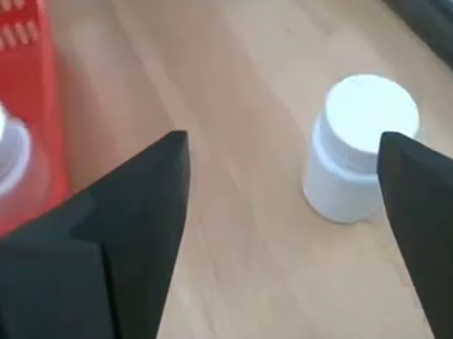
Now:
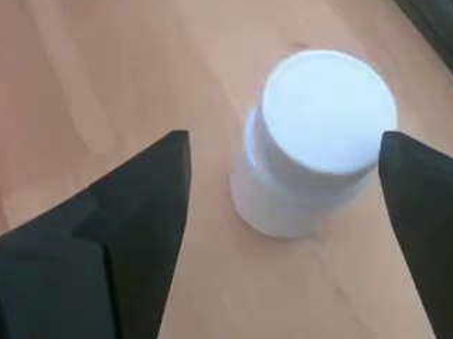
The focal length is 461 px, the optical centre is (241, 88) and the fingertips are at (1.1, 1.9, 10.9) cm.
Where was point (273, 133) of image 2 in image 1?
[337, 131]
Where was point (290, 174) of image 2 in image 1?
[351, 163]
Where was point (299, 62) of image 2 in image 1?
[349, 84]
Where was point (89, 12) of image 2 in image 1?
[184, 61]
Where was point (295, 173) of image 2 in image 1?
[354, 160]
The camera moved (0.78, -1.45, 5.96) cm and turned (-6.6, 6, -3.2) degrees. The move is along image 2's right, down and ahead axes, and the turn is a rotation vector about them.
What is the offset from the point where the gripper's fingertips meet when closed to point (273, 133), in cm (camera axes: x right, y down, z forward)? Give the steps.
Match in image 1: (337, 131)
Lens distortion: small
Without the rotation = (337, 131) rotated by (6.6, -6, 3.2) degrees = (286, 81)
Shift in y = 81 - 133 = -52 px
Pixels from centre = 81 - 88 = -7 px
Depth = (focal length · move down - pixels from centre · move ahead) / shift = (461 · (-1.45) - (-7) · 5.96) / (-52) = (-668.45 - (-41.72)) / (-52) = -626.73 / (-52) = 12.1 cm
Right of the camera = (x - centre x) · depth / focal length = (273 - 241) · 12.1 / 461 = 0.8 cm
Down from the camera = (y - centre y) · depth / focal length = (133 - 88) · 12.1 / 461 = 1.2 cm
From the fingertips = (right, down, depth) - fingertips = (0.8, 1.2, 12.1) - (1.1, 1.9, 10.9) = (-0.3, -0.7, 1.2) cm
Is that point where the fingertips would close? maybe
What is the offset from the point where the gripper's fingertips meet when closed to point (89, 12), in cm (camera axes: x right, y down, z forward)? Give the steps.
Match in image 1: (184, 61)
Lens distortion: small
Without the rotation = (184, 61) rotated by (6.6, -6, 3.2) degrees = (136, 1)
Shift in x = 136 - 89 = 47 px
Pixels from centre = 136 - 241 = -105 px
Depth = (focal length · move right - pixels from centre · move ahead) / shift = (461 · 0.78 - (-105) · 5.96) / 47 = (359.58 - (-625.8)) / 47 = 985.38 / 47 = 21.0 cm
Right of the camera = (x - centre x) · depth / focal length = (89 - 241) · 21.0 / 461 = -6.9 cm
Down from the camera = (y - centre y) · depth / focal length = (12 - 88) · 21.0 / 461 = -3.5 cm
From the fingertips = (right, down, depth) - fingertips = (-6.9, -3.5, 21.0) - (1.1, 1.9, 10.9) = (-8.0, -5.4, 10.1) cm
Is that point where the fingertips would close? no
